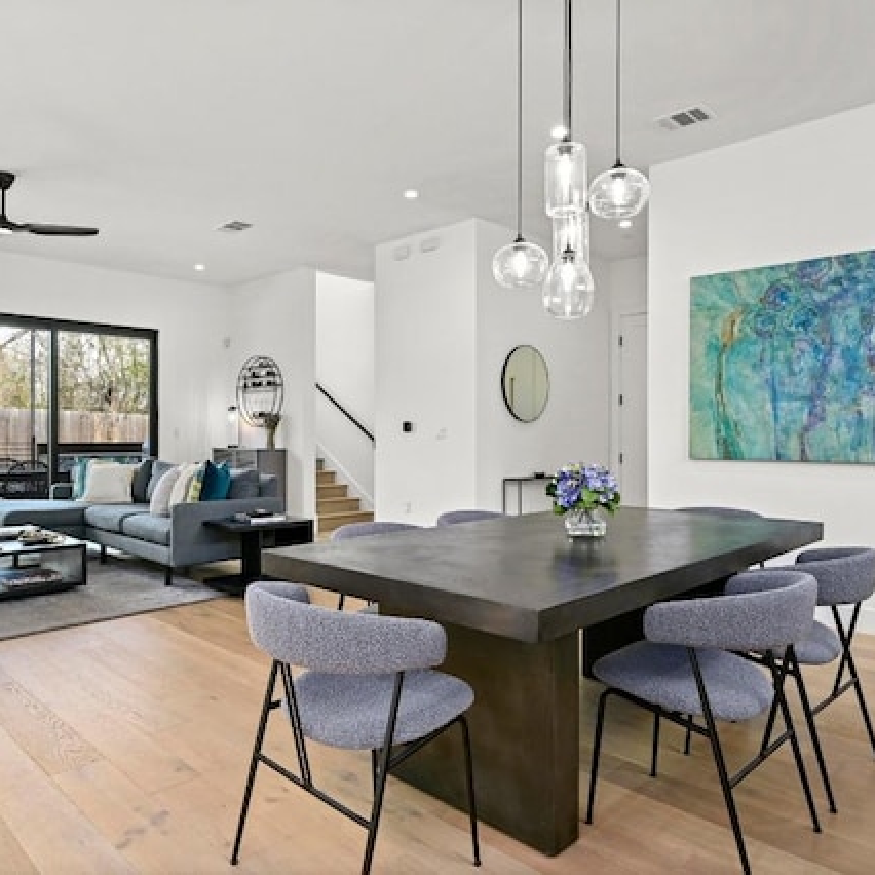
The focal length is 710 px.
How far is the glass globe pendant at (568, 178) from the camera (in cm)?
281.1
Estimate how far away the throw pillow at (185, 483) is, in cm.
561.7
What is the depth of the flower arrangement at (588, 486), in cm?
269.7
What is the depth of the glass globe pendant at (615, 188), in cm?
282.2
